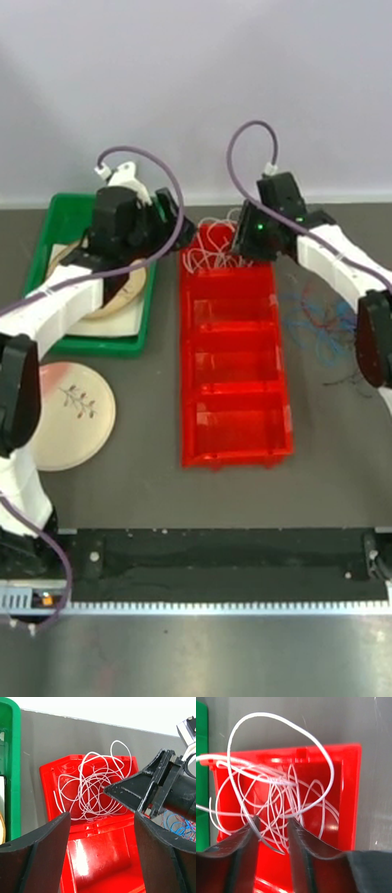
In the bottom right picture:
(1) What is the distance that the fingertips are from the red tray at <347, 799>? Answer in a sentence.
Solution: From the end effector fingertips to the red tray at <347, 799> it is 7.3 cm.
